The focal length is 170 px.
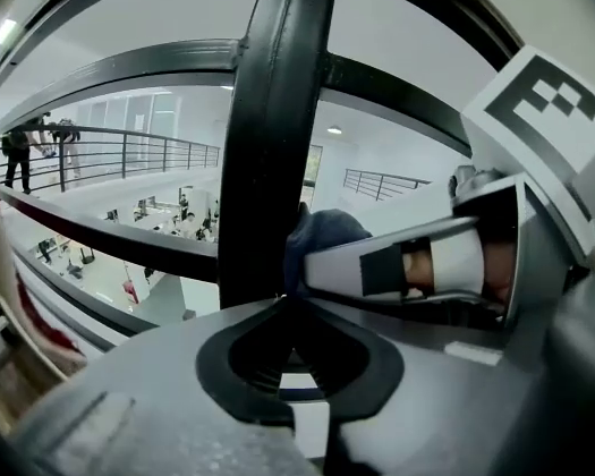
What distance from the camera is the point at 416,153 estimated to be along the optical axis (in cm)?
336.0

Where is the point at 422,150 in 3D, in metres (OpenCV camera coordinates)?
(2.958, -1.941, 3.166)

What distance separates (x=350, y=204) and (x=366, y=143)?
247.0 centimetres

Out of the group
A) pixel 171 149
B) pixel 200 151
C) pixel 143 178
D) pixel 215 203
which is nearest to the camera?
pixel 143 178

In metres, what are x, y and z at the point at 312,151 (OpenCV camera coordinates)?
(0.709, -3.934, 7.114)

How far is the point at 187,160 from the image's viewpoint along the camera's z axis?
4.260 meters

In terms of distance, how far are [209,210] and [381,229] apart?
7575 millimetres

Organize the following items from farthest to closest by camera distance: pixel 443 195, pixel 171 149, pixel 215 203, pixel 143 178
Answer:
pixel 215 203
pixel 171 149
pixel 143 178
pixel 443 195

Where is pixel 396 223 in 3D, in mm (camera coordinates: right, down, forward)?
(1146, -139, 1840)

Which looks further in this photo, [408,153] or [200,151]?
[200,151]

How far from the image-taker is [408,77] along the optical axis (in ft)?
8.111

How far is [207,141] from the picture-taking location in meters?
5.377

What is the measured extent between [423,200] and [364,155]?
5002 millimetres

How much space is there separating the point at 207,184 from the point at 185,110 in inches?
147.22

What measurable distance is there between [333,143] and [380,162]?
9.574 ft

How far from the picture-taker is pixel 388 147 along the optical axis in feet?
14.474

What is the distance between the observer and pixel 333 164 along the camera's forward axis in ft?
23.896

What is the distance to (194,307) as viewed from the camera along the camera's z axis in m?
2.103

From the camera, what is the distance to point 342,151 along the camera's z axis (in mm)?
7019

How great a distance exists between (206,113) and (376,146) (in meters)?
6.079

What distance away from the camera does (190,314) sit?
2.049 meters

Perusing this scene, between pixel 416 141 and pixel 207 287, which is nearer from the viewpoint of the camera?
pixel 207 287

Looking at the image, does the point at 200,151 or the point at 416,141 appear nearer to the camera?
the point at 416,141
